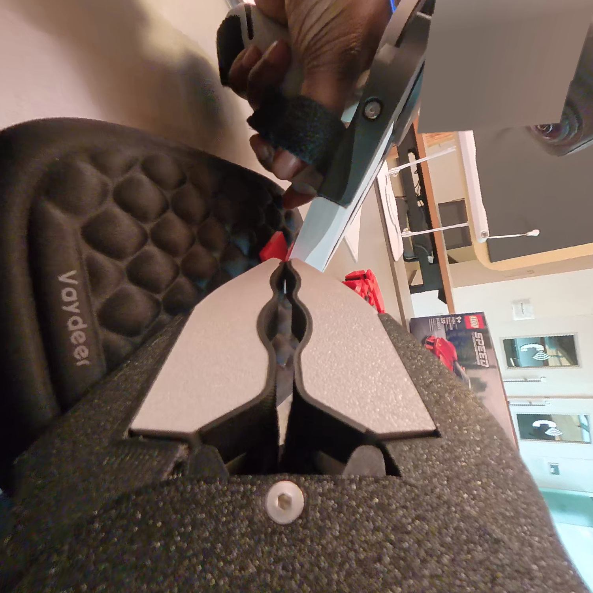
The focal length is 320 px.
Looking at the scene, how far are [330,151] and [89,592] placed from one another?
0.143m

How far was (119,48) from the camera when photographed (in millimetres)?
122

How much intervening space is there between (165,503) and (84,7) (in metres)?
0.162

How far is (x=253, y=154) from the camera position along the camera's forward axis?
0.669 ft

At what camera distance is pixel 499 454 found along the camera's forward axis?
0.063 m

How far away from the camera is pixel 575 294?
3936mm

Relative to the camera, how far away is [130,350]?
0.301 feet

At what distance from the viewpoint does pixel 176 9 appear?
155mm

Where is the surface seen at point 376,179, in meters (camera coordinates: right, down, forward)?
(0.150, -0.222, 0.591)

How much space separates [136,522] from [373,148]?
12.8 centimetres

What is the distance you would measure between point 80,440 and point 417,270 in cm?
485.8

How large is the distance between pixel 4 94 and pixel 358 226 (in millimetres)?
373

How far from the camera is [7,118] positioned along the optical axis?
0.283 feet

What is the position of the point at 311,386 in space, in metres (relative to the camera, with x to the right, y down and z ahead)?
(0.003, 0.020, 0.074)

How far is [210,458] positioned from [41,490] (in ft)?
0.093

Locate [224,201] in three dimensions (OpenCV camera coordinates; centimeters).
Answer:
(-3.2, -4.3, 13.9)

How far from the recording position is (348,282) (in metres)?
0.303

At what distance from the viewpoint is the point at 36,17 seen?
9.5 cm
